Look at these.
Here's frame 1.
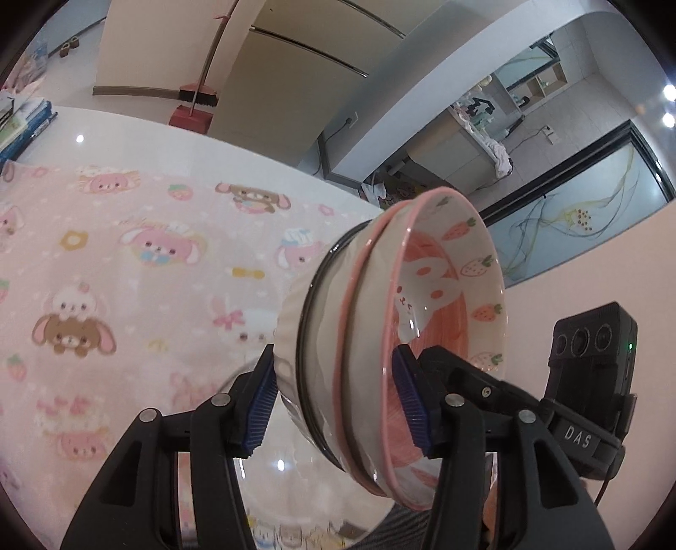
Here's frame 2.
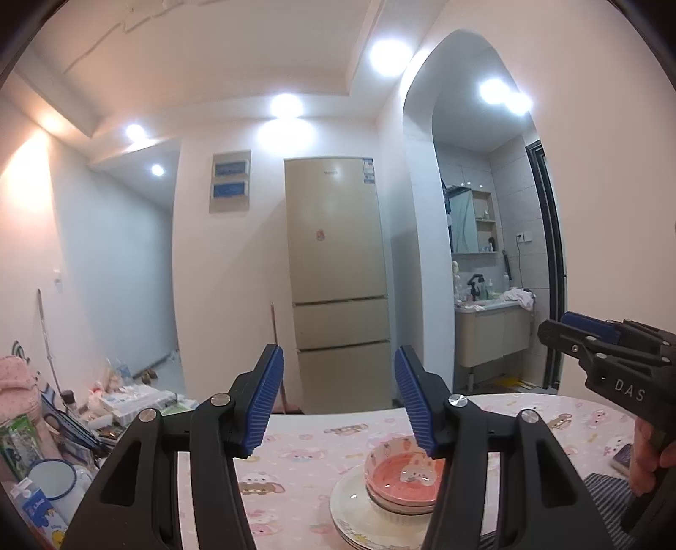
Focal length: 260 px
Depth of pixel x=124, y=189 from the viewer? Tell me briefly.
From the lens, pixel x=124, y=189 is about 219.5 cm away.
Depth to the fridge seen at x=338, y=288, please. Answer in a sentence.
Seen from the camera, the fridge seen at x=338, y=288 lies at a depth of 135.8 cm.
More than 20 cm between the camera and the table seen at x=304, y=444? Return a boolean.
true
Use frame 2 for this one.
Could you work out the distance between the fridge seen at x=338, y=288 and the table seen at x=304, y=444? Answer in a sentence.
Going straight from the fridge seen at x=338, y=288 to the table seen at x=304, y=444 covers 95.5 cm.
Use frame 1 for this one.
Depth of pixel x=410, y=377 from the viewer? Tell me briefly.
Pixel x=410, y=377 has a depth from the camera of 9.2 cm.
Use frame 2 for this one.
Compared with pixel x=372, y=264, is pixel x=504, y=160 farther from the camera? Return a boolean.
true
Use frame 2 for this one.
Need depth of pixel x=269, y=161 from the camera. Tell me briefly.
The camera sees pixel x=269, y=161 at a depth of 179.9 cm.
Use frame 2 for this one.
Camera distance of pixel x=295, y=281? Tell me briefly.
The distance between the lens and pixel x=295, y=281 is 132.7 cm.
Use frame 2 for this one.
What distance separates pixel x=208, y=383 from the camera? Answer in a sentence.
The distance from the camera to pixel x=208, y=383 comes out to 167.2 cm.
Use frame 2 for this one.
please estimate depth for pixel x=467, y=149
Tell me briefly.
Pixel x=467, y=149 has a depth from the camera of 211.3 cm.
